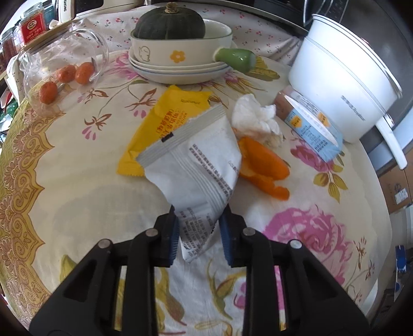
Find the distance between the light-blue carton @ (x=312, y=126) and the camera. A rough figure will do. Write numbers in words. Sixteen centimetres.
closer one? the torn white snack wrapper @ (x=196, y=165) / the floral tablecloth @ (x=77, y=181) The torn white snack wrapper.
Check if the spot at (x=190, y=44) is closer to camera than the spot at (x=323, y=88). Yes.
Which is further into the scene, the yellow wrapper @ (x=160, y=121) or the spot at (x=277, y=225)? The yellow wrapper @ (x=160, y=121).
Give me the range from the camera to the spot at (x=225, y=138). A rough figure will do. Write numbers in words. Ten centimetres.
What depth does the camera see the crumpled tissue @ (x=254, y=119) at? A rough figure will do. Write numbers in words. Fourteen centimetres.
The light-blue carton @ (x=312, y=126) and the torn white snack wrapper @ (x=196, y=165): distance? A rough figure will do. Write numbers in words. Seventeen centimetres.
